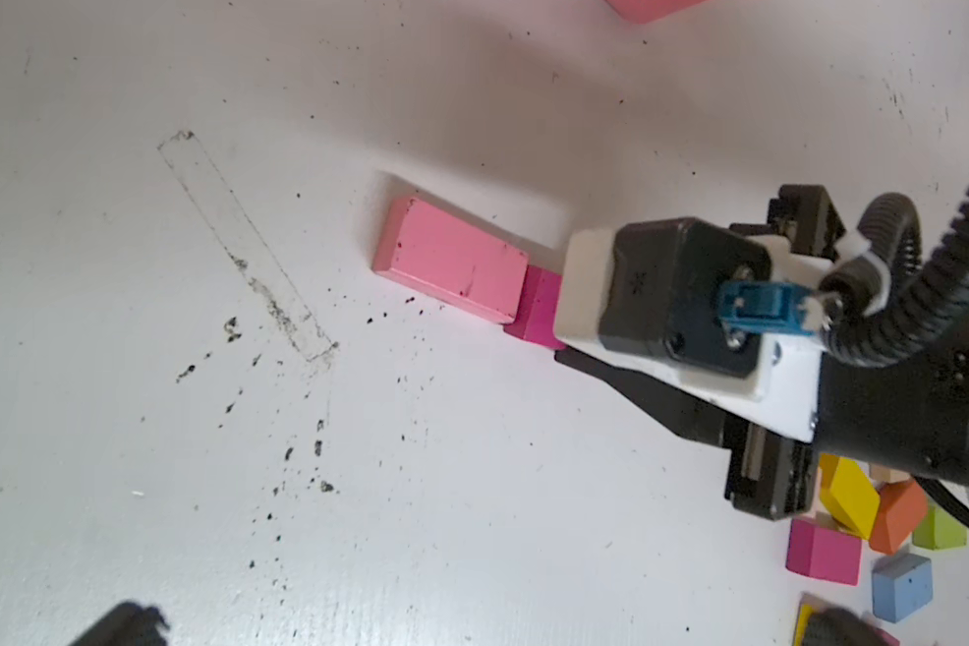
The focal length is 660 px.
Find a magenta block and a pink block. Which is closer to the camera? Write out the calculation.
Magenta block: at (826, 553), depth ≈ 39.6 cm
Pink block: at (453, 262), depth ≈ 25.1 cm
Compare the depths: 25.1 < 39.6
Closer to the camera: pink block
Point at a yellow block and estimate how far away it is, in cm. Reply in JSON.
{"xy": [846, 492], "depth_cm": 41.3}
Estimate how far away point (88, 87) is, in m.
0.197
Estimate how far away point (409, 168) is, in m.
0.259
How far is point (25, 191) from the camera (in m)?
0.187
